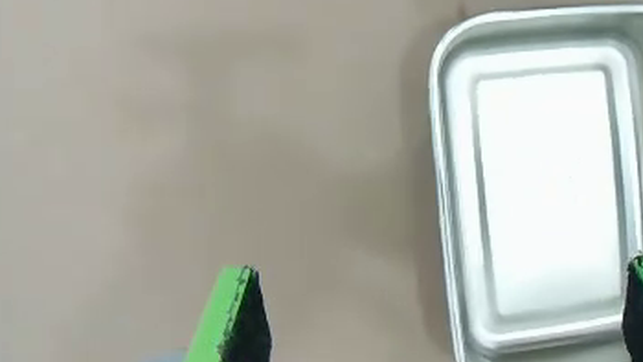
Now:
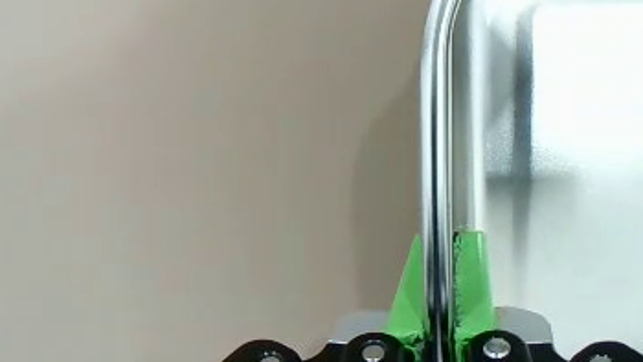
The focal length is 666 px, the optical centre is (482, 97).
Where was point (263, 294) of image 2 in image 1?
[335, 279]
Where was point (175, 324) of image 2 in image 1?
[287, 309]
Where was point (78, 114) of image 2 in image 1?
[227, 195]
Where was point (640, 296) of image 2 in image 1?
[536, 243]
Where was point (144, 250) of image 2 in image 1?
[268, 265]
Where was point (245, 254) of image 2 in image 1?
[323, 256]
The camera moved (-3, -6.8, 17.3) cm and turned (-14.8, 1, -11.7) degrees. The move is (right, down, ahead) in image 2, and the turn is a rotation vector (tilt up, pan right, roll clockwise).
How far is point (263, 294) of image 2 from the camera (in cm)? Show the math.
Match in image 1: (335, 279)
Lens distortion: too large to triangulate
Depth by eye ~ 18.0 cm
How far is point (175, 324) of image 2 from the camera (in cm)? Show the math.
Match in image 1: (287, 309)
Lens distortion: too large to triangulate
Depth by eye ~ 18.0 cm
